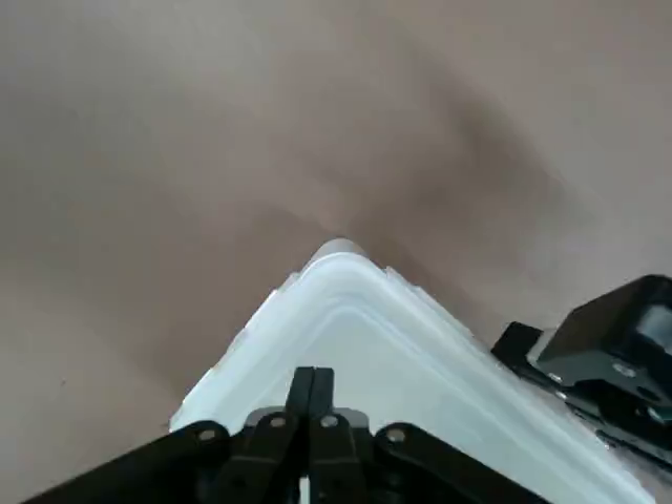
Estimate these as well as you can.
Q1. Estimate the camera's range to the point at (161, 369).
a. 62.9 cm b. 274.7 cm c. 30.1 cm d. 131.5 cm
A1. c

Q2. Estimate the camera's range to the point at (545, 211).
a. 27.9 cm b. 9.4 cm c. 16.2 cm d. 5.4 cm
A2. a

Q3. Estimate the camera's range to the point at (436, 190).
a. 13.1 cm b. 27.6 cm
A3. b

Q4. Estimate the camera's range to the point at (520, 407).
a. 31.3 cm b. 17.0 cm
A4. b

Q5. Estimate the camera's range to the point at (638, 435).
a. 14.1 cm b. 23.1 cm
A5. a

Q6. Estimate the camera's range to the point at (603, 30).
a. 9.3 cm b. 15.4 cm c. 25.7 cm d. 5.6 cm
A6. c

